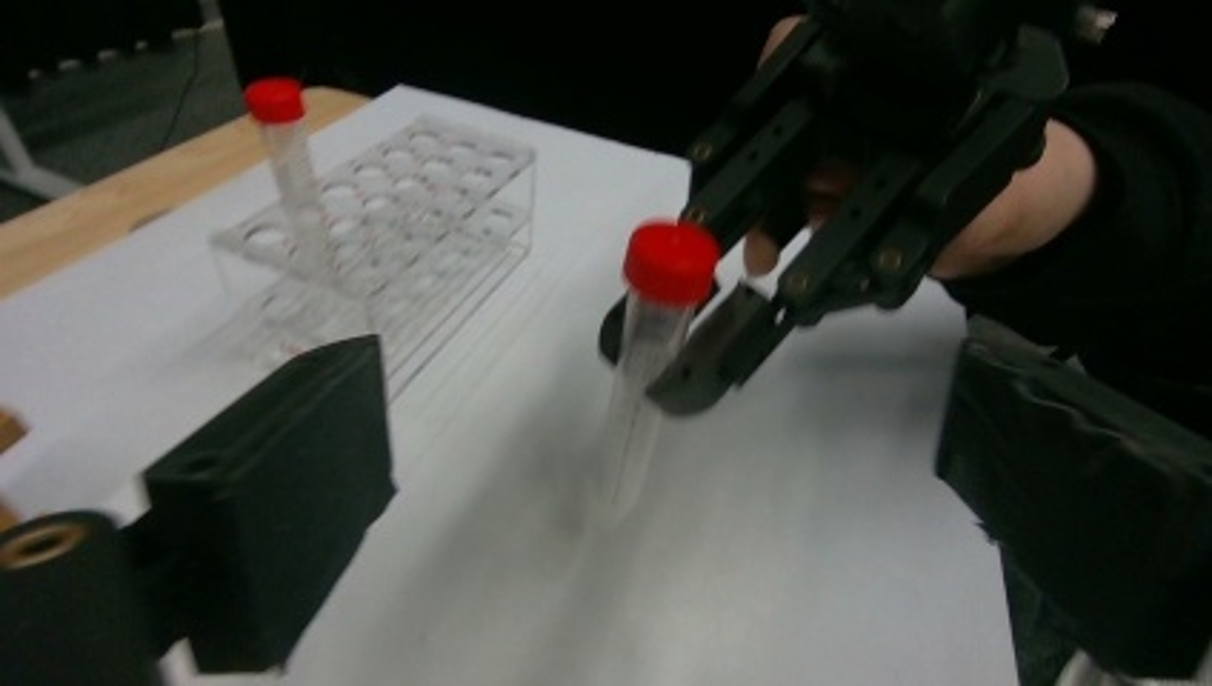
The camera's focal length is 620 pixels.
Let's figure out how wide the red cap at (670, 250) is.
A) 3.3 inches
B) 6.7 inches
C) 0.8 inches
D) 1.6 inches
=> C
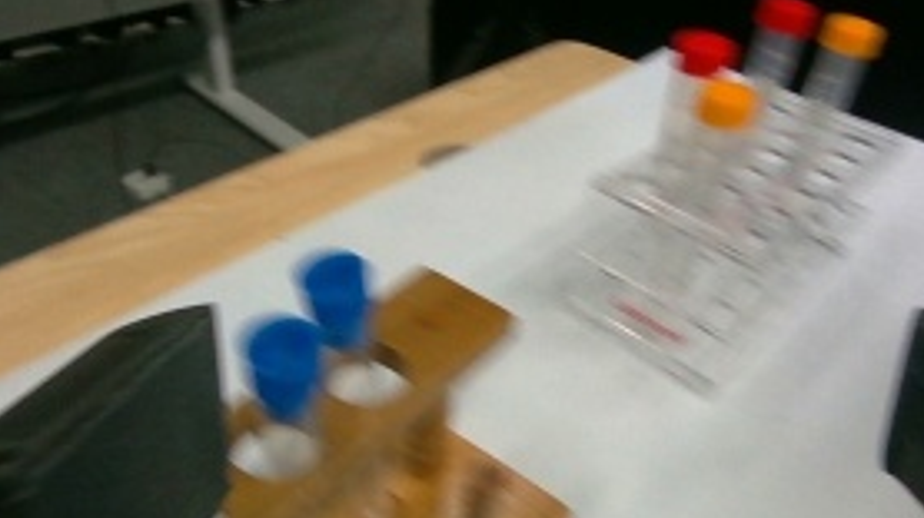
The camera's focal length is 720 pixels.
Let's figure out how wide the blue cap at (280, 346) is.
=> 0.6 inches
